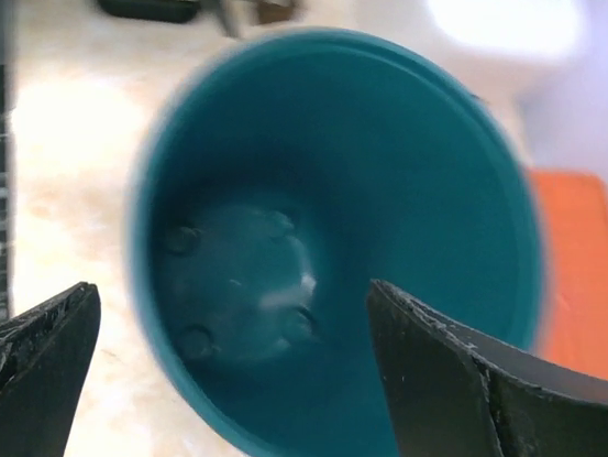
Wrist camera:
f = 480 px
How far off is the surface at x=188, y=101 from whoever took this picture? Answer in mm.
252 mm.

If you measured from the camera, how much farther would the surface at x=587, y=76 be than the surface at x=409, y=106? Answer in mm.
366 mm.

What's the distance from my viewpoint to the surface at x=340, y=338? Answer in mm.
470 mm.

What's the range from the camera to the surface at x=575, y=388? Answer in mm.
74 mm.

